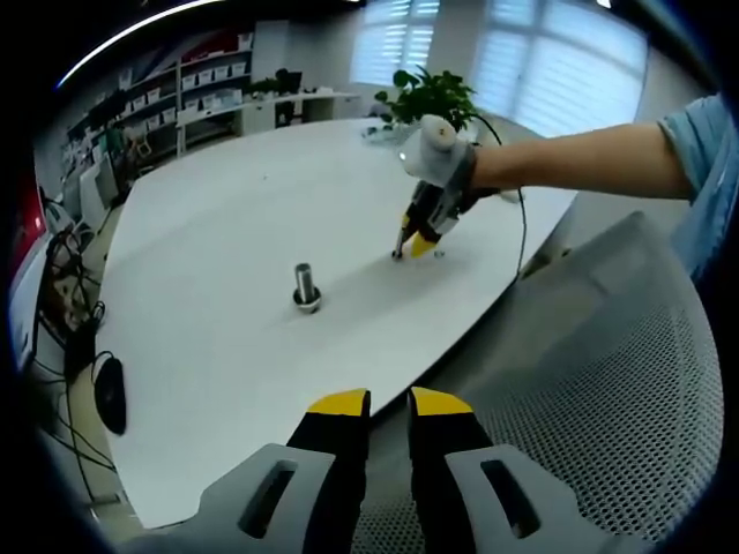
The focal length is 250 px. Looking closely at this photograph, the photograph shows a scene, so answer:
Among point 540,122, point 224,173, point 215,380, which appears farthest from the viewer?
point 540,122

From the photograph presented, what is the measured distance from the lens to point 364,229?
1.460 feet

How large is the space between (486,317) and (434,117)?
0.29 m

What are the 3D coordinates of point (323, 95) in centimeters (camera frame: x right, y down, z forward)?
(-84.1, -257.0, 258.0)

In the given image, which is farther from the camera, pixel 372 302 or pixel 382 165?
pixel 382 165

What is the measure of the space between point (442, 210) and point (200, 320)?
1.198 ft

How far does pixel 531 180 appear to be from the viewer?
0.25m

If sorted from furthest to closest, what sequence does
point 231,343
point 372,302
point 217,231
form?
point 217,231 > point 372,302 > point 231,343

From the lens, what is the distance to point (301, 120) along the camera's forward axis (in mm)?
3309

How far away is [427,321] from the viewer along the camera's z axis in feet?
1.06

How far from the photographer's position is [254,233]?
39.9cm

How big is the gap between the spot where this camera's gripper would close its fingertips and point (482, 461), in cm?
7.7

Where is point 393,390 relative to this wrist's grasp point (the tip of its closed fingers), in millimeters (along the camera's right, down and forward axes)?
(12, 71, 129)

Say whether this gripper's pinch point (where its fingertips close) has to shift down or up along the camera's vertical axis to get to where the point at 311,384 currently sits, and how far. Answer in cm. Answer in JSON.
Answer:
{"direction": "down", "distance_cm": 6.4}

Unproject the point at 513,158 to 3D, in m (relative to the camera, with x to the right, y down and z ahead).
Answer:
(0.154, -0.147, 0.238)

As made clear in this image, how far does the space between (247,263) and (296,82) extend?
161.49 inches

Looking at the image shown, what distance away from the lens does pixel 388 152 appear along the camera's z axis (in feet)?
2.56

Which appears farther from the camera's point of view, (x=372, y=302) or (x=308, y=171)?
(x=308, y=171)

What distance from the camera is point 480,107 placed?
74.78 inches

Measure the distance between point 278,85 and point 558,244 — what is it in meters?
4.15

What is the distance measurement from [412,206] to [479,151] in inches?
5.29

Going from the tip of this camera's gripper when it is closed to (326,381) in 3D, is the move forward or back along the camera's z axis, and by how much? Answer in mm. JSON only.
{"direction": "forward", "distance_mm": 126}

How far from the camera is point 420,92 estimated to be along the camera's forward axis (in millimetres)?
744

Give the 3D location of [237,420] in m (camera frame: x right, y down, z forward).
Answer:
(-0.160, 0.151, 0.198)

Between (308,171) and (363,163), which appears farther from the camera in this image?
(363,163)

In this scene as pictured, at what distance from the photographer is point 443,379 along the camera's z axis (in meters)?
0.28

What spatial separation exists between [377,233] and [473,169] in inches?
8.67
